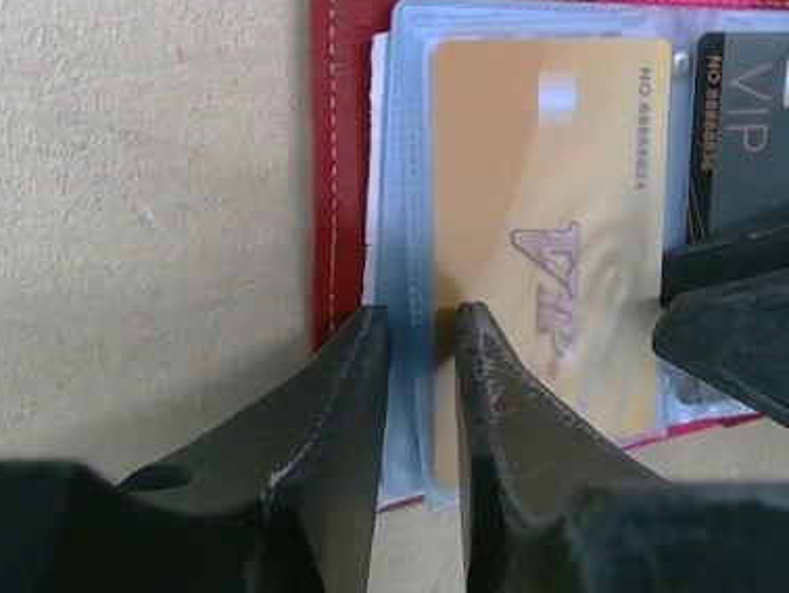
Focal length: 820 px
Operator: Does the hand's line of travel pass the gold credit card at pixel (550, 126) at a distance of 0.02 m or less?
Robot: No
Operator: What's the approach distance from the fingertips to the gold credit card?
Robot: 0.03 m forward.
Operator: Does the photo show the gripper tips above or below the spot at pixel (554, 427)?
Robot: Above.
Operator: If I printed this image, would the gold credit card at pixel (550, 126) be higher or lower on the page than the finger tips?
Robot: Higher.
